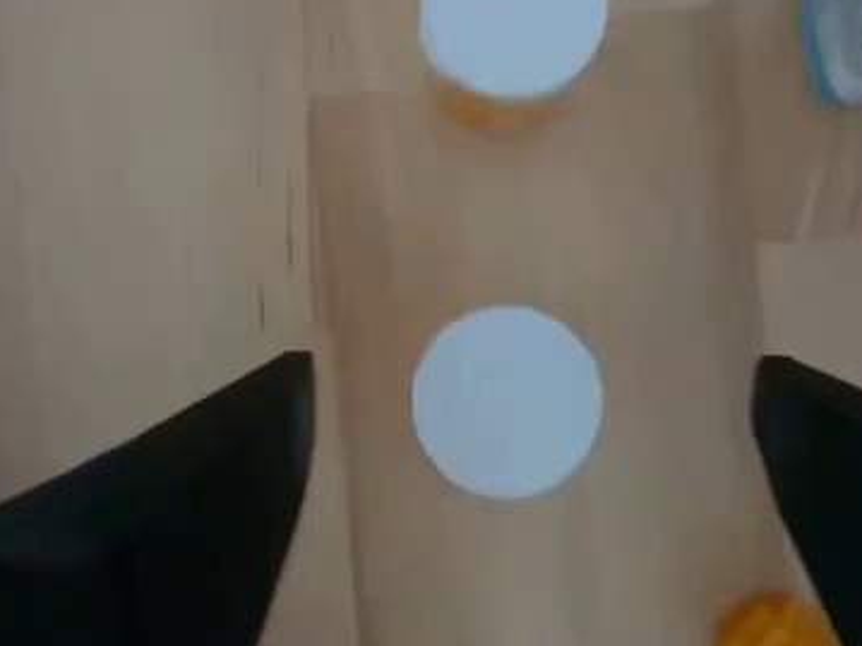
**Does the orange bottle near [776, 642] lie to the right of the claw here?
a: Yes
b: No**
a

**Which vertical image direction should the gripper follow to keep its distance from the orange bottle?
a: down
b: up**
b

